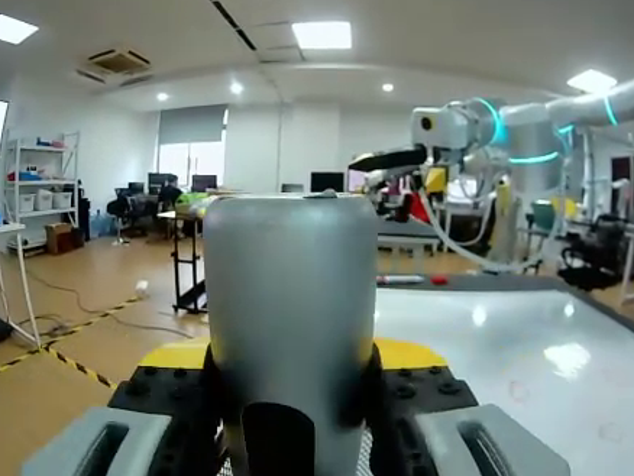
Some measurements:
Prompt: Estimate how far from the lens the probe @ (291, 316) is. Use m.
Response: approximately 0.07 m

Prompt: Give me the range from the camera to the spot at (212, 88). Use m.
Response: approximately 4.20 m

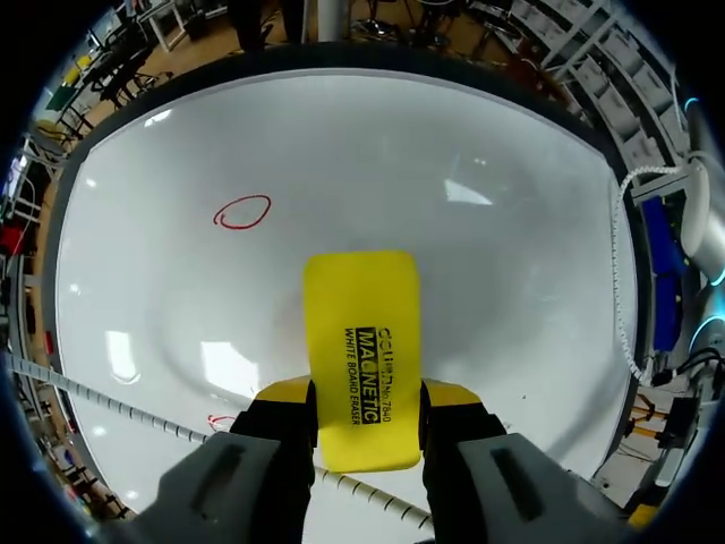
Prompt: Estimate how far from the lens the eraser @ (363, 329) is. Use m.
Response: approximately 0.09 m

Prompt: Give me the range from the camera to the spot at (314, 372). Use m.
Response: approximately 0.09 m

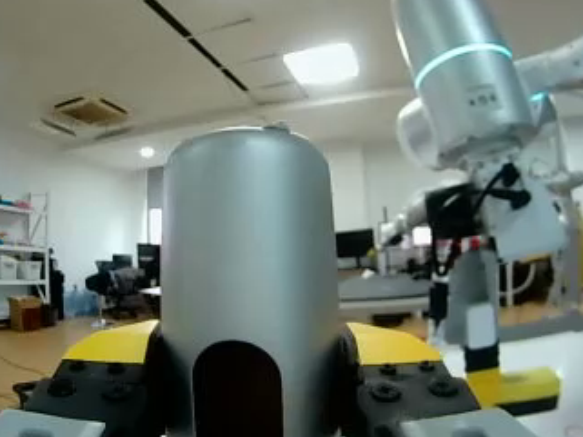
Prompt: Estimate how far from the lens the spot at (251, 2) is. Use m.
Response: approximately 2.37 m

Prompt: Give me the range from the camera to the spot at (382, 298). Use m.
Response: approximately 1.62 m

